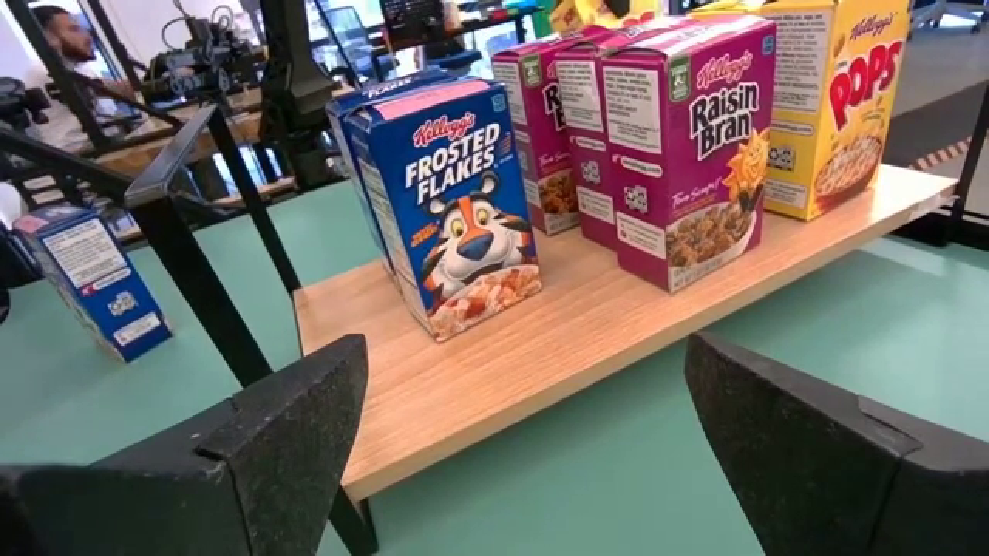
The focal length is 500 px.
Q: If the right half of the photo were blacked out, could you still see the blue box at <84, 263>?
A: yes
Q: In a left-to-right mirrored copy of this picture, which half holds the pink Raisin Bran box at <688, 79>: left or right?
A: left
